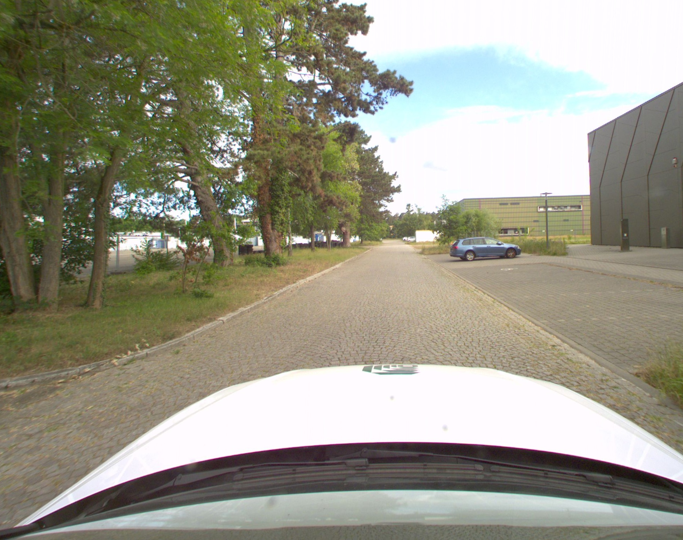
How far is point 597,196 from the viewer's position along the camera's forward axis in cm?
2612

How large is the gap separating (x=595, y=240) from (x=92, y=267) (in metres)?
33.5

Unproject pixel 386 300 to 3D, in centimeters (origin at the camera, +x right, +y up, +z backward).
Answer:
(115, -74, -836)

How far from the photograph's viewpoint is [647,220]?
20.7 m

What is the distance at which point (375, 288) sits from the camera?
1055cm

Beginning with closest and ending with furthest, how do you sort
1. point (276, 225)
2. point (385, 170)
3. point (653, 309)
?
1. point (653, 309)
2. point (276, 225)
3. point (385, 170)

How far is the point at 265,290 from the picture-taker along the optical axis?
1070cm

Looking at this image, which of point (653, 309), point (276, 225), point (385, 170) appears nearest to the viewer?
point (653, 309)

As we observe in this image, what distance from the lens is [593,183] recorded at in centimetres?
2658

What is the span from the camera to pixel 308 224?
3089 cm

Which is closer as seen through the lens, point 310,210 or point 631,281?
point 631,281

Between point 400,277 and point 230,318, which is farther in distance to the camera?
point 400,277

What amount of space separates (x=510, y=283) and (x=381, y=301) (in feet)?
17.4

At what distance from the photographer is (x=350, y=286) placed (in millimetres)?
11425

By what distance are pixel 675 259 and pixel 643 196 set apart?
10.8 m

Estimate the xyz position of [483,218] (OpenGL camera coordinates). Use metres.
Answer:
(28.75, 10.10, -64.71)

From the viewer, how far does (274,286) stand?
1136cm

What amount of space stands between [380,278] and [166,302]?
7.20 metres

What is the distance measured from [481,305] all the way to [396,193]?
124 feet

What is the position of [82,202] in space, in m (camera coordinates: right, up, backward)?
(-6.77, 1.82, -9.84)

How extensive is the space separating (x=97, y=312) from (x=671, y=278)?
15.0 meters

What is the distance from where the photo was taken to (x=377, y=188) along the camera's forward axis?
119ft

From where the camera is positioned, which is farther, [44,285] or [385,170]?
[385,170]
